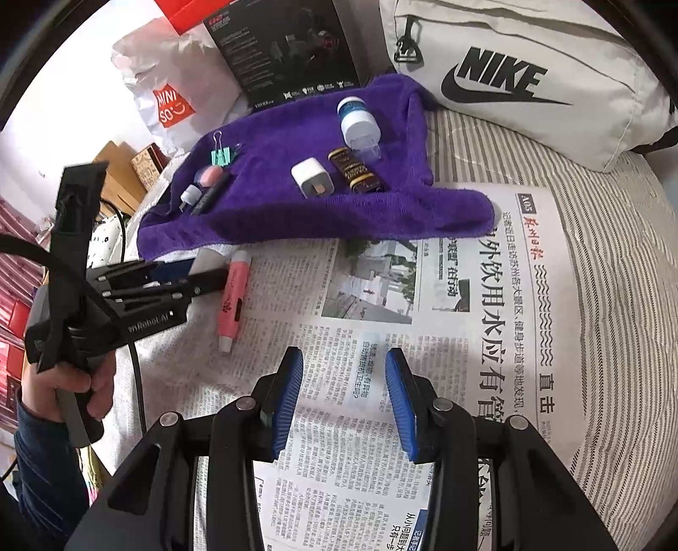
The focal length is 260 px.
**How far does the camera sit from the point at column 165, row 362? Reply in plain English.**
Somewhere near 191 mm.

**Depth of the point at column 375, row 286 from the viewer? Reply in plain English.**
175 mm.

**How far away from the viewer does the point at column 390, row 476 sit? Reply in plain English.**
115 mm.

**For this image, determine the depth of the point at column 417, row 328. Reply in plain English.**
It's about 153 mm away.

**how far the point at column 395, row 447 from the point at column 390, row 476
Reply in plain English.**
19 mm

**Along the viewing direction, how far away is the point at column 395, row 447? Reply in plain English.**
Looks like 119 mm.

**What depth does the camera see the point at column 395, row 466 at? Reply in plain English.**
116 mm or so.

